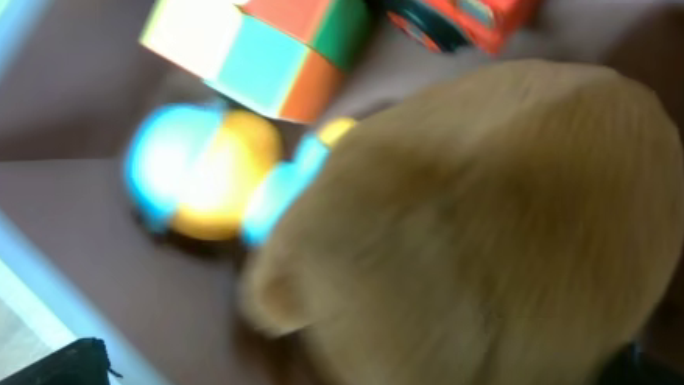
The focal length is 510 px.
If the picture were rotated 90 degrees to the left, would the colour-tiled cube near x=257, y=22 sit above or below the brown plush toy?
below
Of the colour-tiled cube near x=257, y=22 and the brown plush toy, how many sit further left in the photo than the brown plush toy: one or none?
one
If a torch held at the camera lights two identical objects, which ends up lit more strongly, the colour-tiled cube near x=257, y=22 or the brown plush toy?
the brown plush toy
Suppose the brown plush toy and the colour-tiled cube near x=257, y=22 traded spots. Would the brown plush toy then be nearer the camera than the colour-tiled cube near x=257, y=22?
no
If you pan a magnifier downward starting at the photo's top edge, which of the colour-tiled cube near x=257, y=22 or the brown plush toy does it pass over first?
the colour-tiled cube
